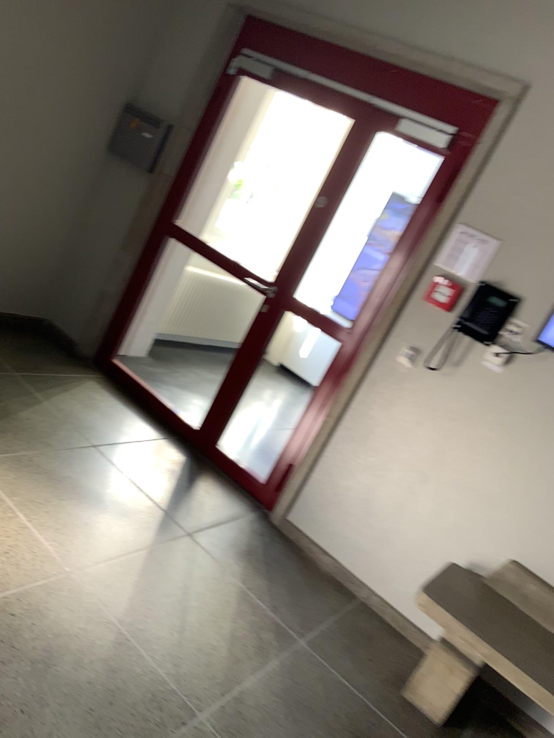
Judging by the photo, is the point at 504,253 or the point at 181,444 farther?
the point at 181,444

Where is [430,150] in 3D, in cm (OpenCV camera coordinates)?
(74, -107, 303)

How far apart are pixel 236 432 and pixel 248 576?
1765 mm

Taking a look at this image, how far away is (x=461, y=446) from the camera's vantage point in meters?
2.87

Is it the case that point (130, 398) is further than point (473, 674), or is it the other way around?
point (130, 398)

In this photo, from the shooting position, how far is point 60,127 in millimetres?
3668

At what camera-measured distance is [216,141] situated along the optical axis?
4184mm

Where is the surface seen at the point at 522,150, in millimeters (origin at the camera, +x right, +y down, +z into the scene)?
(1095, -975, 2771)

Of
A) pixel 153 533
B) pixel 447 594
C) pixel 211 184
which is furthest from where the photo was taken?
pixel 211 184

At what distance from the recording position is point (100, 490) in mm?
2814

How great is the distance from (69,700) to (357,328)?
6.81 ft

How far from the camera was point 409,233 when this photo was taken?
10.1ft

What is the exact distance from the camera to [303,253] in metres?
3.38

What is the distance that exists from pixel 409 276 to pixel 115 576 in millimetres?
1896

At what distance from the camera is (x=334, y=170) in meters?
3.30

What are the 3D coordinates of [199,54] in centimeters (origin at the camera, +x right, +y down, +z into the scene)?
(-49, -192, 379)

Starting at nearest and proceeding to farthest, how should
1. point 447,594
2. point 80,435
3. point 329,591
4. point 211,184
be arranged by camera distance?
point 447,594 → point 329,591 → point 80,435 → point 211,184

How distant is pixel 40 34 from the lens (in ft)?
10.8

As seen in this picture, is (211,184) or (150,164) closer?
(150,164)

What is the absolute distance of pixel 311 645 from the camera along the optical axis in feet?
8.26

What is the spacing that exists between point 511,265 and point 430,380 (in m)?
0.64

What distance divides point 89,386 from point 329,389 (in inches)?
59.0

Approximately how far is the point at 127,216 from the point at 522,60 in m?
2.48
